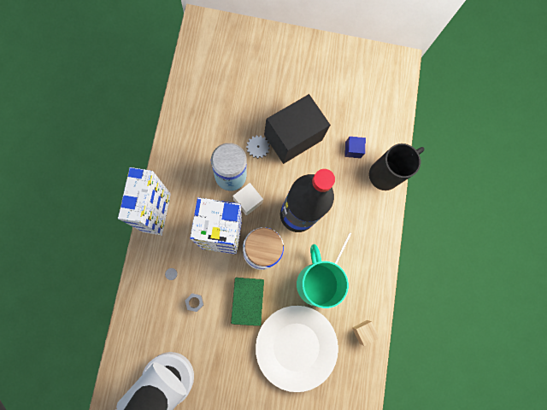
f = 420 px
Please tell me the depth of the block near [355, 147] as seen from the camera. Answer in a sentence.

The block near [355, 147] sits 89.2 cm from the camera.

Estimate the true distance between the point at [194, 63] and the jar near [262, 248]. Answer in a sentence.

The estimated distance from the jar near [262, 248] to the point at [194, 63] is 45.8 cm.

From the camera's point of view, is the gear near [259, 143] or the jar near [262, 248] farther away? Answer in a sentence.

Of the jar near [262, 248] and the gear near [259, 143], the more remote from the camera is the gear.

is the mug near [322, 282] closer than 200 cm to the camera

Yes

